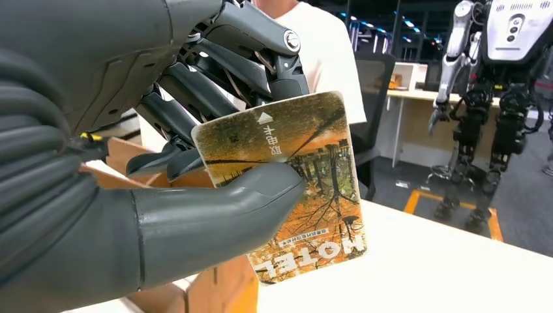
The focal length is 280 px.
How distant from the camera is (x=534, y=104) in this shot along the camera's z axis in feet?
4.814

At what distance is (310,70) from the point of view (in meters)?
0.721

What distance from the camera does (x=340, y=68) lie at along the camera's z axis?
68.5 centimetres

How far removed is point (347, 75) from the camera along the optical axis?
685mm

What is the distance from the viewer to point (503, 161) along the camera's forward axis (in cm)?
159.6

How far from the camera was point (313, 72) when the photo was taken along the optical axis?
718 millimetres

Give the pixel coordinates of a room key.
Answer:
(296, 189)
